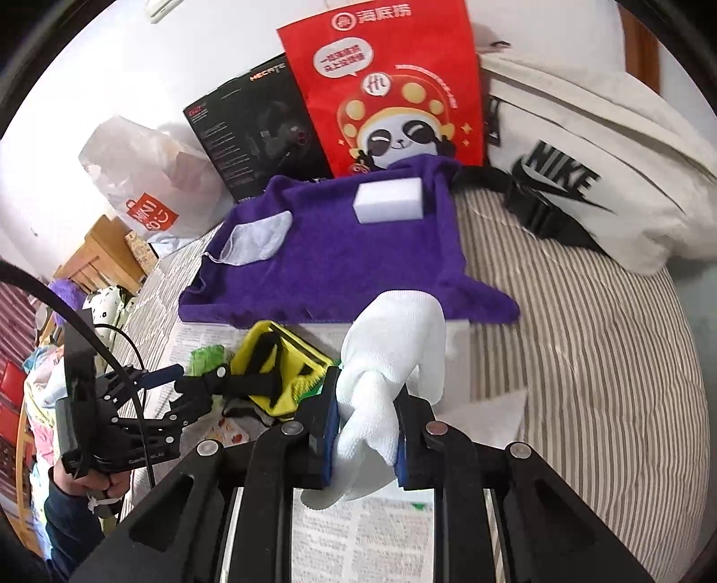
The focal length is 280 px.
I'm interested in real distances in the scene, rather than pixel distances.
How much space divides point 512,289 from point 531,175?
0.147m

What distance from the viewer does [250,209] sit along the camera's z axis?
0.392m

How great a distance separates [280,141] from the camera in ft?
1.160

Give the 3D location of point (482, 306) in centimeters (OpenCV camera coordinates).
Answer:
(9.7, 0.2, 21.3)

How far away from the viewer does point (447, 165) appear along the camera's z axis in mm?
303

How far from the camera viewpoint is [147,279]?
1.506 feet

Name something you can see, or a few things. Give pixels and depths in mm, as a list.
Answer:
- white fluffy cloth (395,349): 92 mm
- purple towel (340,264): 304 mm

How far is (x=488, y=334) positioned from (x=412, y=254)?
117 mm

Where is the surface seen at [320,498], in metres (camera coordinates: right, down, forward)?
(-0.015, 0.064, 0.074)

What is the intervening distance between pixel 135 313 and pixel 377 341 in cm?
55.4

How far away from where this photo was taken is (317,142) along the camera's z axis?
0.352 m

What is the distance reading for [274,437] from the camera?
71 mm

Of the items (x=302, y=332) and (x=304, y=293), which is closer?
(x=302, y=332)

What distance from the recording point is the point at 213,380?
0.235m

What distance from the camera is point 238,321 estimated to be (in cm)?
28.2

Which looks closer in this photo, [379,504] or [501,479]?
[501,479]

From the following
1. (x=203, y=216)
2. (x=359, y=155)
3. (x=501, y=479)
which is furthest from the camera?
(x=203, y=216)

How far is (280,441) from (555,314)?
0.246 meters
